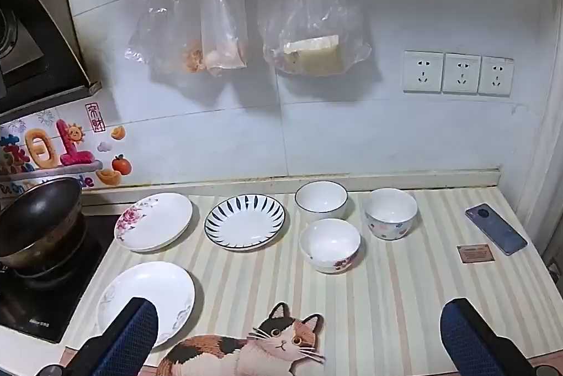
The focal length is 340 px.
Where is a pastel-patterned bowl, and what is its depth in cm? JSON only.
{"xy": [391, 209], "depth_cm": 73.2}
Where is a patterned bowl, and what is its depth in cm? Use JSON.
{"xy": [327, 242], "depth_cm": 67.5}
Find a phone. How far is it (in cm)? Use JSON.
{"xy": [508, 240], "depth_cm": 63.5}
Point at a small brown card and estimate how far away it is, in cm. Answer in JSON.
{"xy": [477, 252], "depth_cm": 63.1}
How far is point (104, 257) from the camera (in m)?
0.712
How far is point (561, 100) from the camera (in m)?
0.523
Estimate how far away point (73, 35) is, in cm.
58.4
